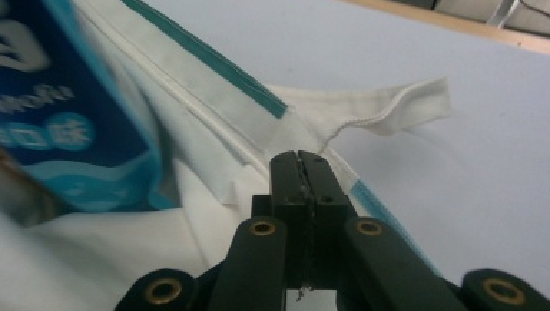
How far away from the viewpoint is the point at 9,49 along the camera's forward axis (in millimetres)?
92

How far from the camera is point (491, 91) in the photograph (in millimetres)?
247

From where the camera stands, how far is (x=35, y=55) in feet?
0.313

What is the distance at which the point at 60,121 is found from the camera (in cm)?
11.4

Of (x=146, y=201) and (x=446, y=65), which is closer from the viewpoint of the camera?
(x=146, y=201)

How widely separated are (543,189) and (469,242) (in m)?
0.064

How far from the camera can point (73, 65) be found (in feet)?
0.335

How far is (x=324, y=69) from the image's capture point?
28.1cm

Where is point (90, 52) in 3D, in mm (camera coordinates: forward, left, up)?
(103, 62, 35)

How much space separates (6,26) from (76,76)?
0.071 ft

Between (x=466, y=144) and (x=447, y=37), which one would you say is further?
(x=447, y=37)

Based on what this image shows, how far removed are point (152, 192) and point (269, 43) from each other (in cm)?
21.0

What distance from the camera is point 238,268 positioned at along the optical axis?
0.198ft

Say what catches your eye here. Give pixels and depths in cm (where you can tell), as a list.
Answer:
- bag (96,274)
- pouch (37,118): 11.1 cm

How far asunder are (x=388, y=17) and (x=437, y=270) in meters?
0.258

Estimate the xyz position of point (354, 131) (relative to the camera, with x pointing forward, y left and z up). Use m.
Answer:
(0.233, -0.059, 0.018)

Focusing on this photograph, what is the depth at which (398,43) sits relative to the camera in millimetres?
295

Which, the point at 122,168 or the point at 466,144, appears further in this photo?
the point at 466,144
